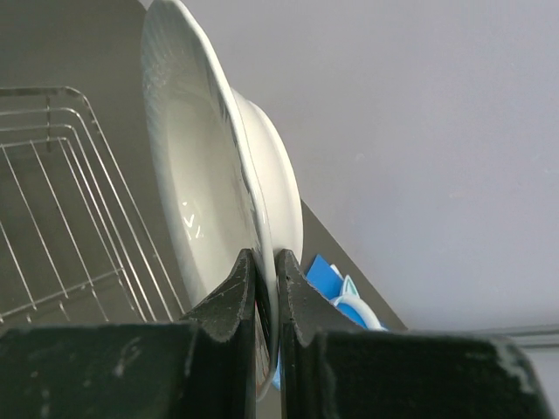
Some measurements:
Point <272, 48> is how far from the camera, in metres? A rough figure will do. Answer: 0.55 m
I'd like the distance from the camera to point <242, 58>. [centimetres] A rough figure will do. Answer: 59 cm
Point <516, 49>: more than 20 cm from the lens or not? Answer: yep
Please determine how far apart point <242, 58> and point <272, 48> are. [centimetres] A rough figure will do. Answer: 7 cm
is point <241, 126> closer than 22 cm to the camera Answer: yep
